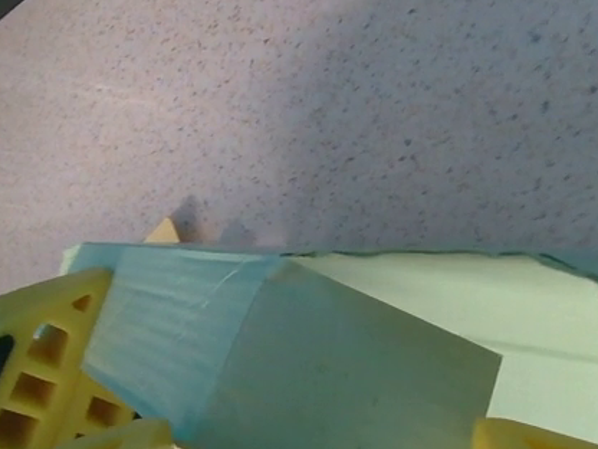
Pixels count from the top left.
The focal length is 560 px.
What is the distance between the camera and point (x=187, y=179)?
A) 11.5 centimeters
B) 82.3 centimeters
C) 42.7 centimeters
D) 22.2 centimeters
C)
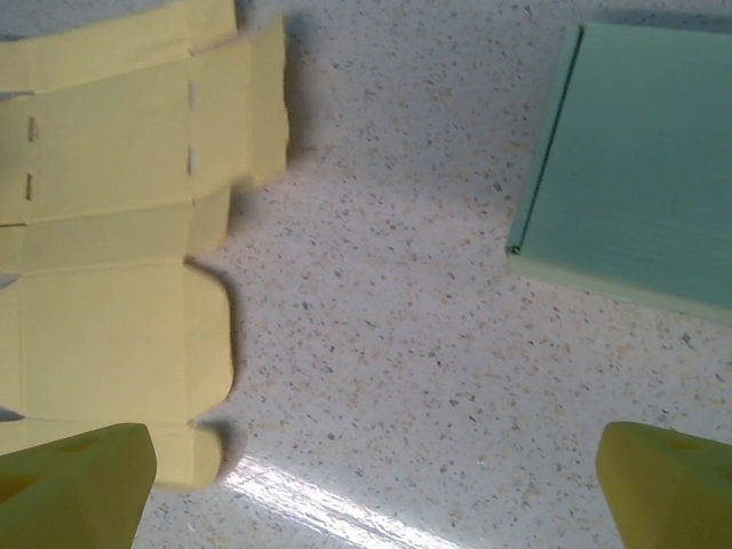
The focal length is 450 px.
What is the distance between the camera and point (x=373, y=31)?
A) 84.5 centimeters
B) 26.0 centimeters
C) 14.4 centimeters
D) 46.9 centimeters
B)
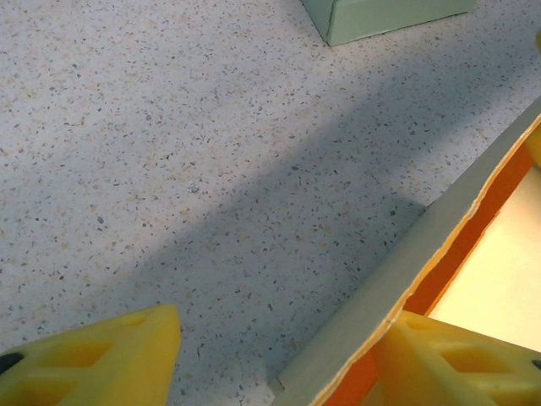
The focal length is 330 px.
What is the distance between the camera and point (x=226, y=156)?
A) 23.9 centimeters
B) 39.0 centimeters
A)
